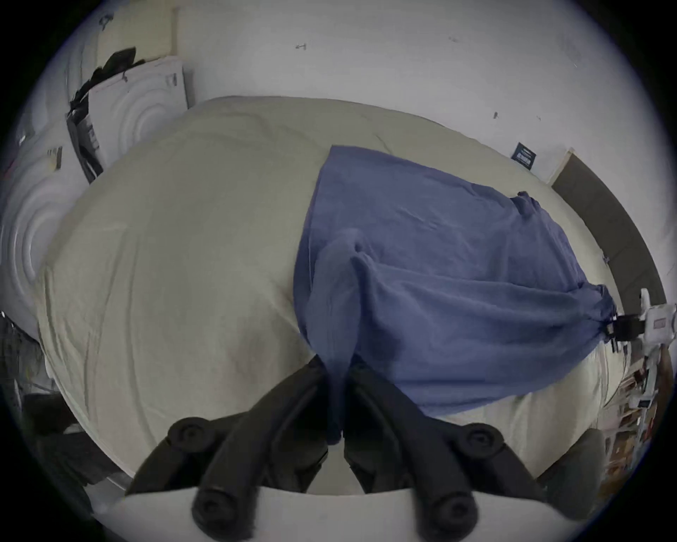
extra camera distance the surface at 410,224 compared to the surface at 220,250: 4.8 cm.
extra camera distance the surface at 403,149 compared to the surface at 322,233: 14.8 cm.
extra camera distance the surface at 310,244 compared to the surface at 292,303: 3.0 cm.
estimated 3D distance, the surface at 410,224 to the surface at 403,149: 23.2 cm.
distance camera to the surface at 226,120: 37.7 cm.
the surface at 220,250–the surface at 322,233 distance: 10.2 cm.
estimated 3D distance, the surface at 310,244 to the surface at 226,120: 50.7 cm.
